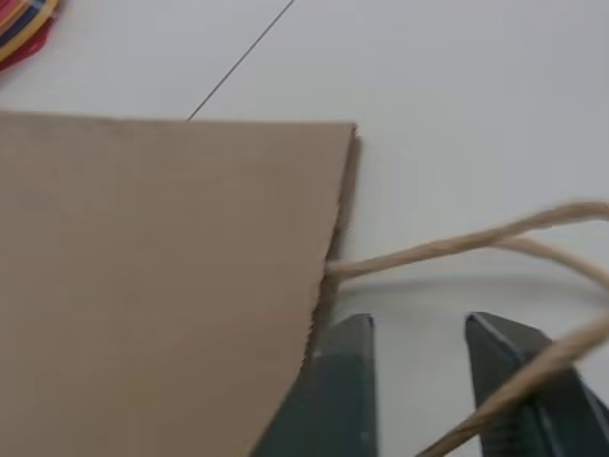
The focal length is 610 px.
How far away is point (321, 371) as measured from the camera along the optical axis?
0.072m

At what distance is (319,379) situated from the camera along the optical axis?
7.1cm

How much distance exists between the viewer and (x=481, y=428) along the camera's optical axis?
0.247 feet

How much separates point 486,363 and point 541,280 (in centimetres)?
7.4

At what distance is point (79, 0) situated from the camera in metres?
0.395

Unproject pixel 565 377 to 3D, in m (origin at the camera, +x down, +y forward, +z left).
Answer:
(0.017, 0.068, -0.030)

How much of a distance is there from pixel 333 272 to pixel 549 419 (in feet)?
0.364

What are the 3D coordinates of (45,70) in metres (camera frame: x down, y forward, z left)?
(-0.085, 0.350, 0.141)

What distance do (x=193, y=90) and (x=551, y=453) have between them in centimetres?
24.3

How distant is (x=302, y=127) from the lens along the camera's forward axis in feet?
0.724

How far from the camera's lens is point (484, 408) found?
7.1 centimetres

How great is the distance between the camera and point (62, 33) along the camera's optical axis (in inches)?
14.71

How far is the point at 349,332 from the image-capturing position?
0.083 meters

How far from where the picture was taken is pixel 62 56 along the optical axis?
1.157 ft

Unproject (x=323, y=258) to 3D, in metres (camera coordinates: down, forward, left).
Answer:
(0.009, 0.174, -0.005)
